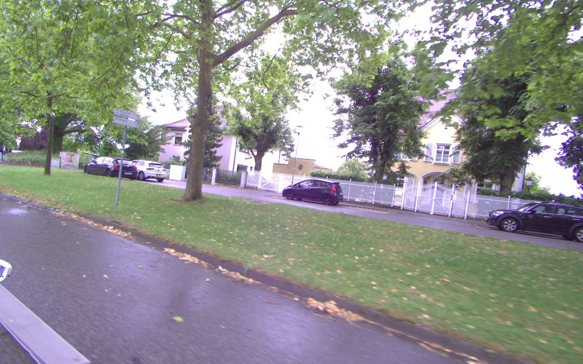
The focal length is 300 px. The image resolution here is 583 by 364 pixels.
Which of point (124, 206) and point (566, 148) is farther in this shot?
point (566, 148)

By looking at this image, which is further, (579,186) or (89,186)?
(579,186)

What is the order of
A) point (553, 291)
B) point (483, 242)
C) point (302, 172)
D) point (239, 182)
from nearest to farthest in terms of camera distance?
point (553, 291) → point (483, 242) → point (239, 182) → point (302, 172)

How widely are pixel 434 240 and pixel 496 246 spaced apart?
1.75m

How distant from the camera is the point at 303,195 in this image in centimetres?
1924

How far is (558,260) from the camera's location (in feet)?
23.4

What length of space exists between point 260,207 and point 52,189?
8.12 meters

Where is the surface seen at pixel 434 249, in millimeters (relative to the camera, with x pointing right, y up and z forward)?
(3463, -1387, 7293)

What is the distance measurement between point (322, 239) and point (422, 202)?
15.6 meters

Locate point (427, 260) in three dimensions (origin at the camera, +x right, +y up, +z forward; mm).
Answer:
(2880, -1448, 6405)

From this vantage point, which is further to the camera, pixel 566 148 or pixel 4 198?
pixel 566 148

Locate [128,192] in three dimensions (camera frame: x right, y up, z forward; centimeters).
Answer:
(-687, -10, 1252)

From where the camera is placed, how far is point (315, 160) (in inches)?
1174

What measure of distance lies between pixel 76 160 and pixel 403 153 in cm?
2760

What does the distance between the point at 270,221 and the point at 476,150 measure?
21.2 m

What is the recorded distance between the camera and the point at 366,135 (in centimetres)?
2283

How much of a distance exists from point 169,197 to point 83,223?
3819 mm

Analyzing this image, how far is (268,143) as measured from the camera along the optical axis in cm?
2654

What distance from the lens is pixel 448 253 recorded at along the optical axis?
696 centimetres

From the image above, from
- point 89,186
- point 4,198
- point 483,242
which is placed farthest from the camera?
point 89,186

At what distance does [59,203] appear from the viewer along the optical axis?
9.31 meters

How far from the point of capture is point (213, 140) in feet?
110

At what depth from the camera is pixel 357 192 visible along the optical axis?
2312cm
